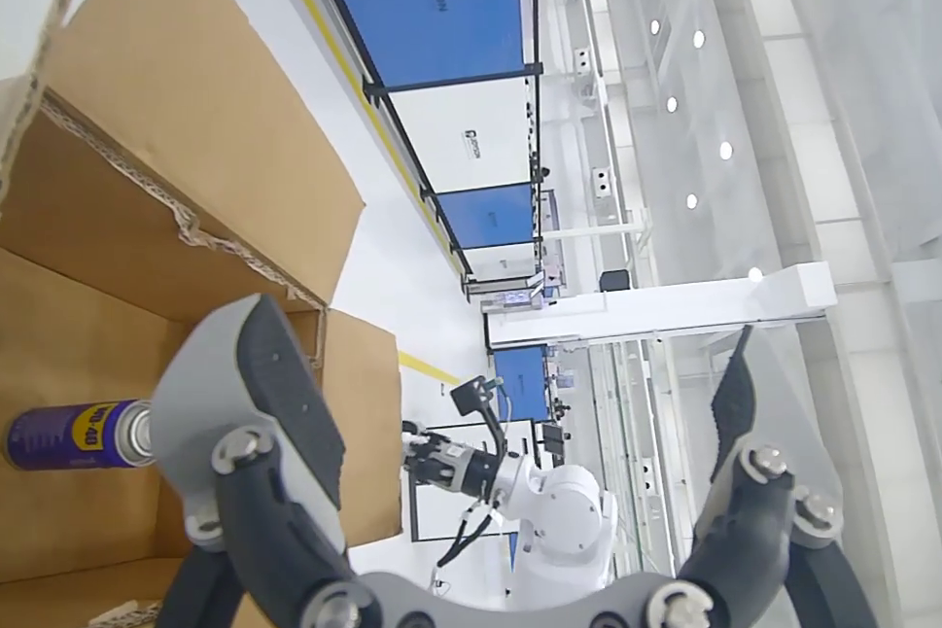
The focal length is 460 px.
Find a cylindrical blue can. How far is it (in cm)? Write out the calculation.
Position in the image: (78, 435)
Endpoints: (74, 405), (79, 470)
Size in pixels = sqrt((79 - 74)^2 + (470 - 405)^2) = 65 px
Actual size ≈ 4.2 cm
Distance from the camera = focal length * actual size / size in pixels = 460 * 4.2 / 65 = 29.7 cm
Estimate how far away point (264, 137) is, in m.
0.331
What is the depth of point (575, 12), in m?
8.064
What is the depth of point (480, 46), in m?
2.768
